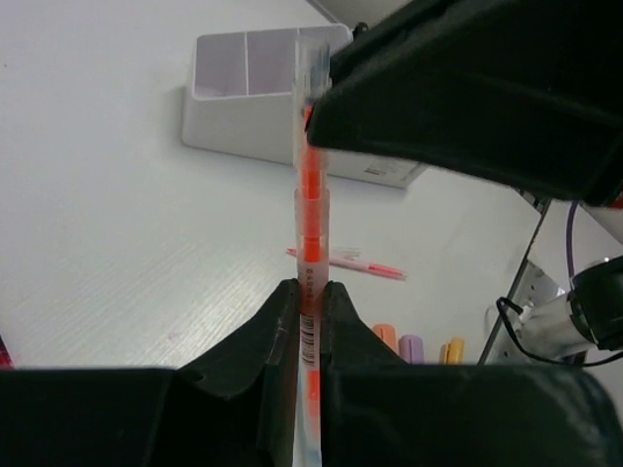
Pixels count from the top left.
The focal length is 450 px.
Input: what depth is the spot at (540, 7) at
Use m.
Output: 0.095 metres
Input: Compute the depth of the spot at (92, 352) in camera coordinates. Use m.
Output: 0.354 metres
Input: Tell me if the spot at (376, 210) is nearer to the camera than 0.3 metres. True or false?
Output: false
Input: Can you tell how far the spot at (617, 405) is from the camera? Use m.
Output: 0.548 metres
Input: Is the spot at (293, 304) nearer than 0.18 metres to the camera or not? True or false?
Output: true
